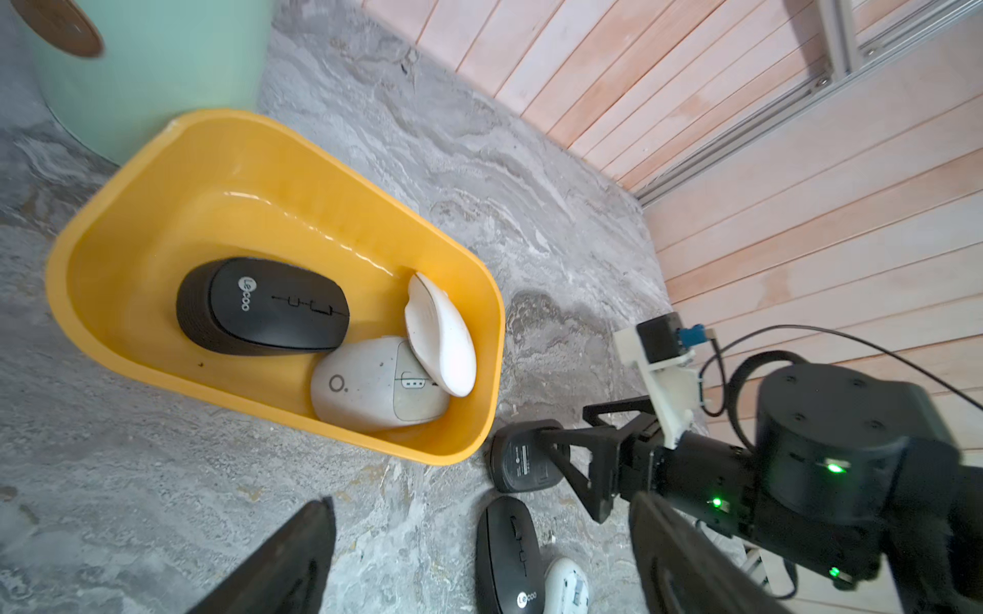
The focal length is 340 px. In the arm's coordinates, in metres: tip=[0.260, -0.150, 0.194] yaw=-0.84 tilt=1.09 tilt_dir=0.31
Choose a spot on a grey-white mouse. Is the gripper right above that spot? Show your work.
Grey-white mouse: pixel (372, 390)
Going straight down, the gripper lands at: (308, 506)
Error right in the picture: about 0.017 m
Error up in the picture: about 0.067 m
Picture right, in the arm's axes = (cos(yaw), sin(yaw)) = (cos(-0.84), sin(-0.84)) = (0.667, -0.745)
Picture up, in the arm's axes = (-sin(yaw), cos(yaw)) = (0.745, 0.667)
Move = error right * picture right + error up * picture up = 0.017 * (0.667, -0.745) + 0.067 * (0.745, 0.667) = (0.061, 0.032) m
New position = tip + move = (0.260, -0.150) + (0.061, 0.032) = (0.321, -0.118) m
Length of the move = sqrt(0.061^2 + 0.032^2) = 0.069 m
Lined up (within 0.02 m)? 0.069 >= 0.02, so no
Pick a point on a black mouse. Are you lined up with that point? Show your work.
Black mouse: pixel (523, 461)
Going straight down, the gripper lands at: (308, 506)
Error right in the picture: about 0.167 m
Error up in the picture: about 0.033 m
Picture right, in the arm's axes = (cos(yaw), sin(yaw)) = (cos(-0.84), sin(-0.84)) = (0.667, -0.745)
Picture up, in the arm's axes = (-sin(yaw), cos(yaw)) = (0.745, 0.667)
Move = error right * picture right + error up * picture up = 0.167 * (0.667, -0.745) + 0.033 * (0.745, 0.667) = (0.136, -0.102) m
New position = tip + move = (0.260, -0.150) + (0.136, -0.102) = (0.396, -0.252) m
Length of the move = sqrt(0.136^2 + (-0.102)^2) = 0.170 m
Lined up (within 0.02 m)? 0.170 >= 0.02, so no
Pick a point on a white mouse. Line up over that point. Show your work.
White mouse: pixel (441, 336)
Going straight down, the gripper lands at: (308, 506)
Error right in the picture: about 0.052 m
Error up in the picture: about 0.103 m
Picture right, in the arm's axes = (cos(yaw), sin(yaw)) = (cos(-0.84), sin(-0.84)) = (0.667, -0.745)
Picture up, in the arm's axes = (-sin(yaw), cos(yaw)) = (0.745, 0.667)
Move = error right * picture right + error up * picture up = 0.052 * (0.667, -0.745) + 0.103 * (0.745, 0.667) = (0.111, 0.030) m
New position = tip + move = (0.260, -0.150) + (0.111, 0.030) = (0.371, -0.120) m
Length of the move = sqrt(0.111^2 + 0.030^2) = 0.115 m
Lined up before moving (within 0.02 m)? 0.115 >= 0.02, so no
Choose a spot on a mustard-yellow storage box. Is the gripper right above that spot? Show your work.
Mustard-yellow storage box: pixel (159, 213)
Going straight down, the gripper lands at: (308, 506)
Error right in the picture: about -0.120 m
Error up in the picture: about 0.144 m
Picture right, in the arm's axes = (cos(yaw), sin(yaw)) = (cos(-0.84), sin(-0.84)) = (0.667, -0.745)
Picture up, in the arm's axes = (-sin(yaw), cos(yaw)) = (0.745, 0.667)
Move = error right * picture right + error up * picture up = -0.120 * (0.667, -0.745) + 0.144 * (0.745, 0.667) = (0.027, 0.185) m
New position = tip + move = (0.260, -0.150) + (0.027, 0.185) = (0.287, 0.035) m
Length of the move = sqrt(0.027^2 + 0.185^2) = 0.187 m
Lined up (within 0.02 m)? 0.187 >= 0.02, so no
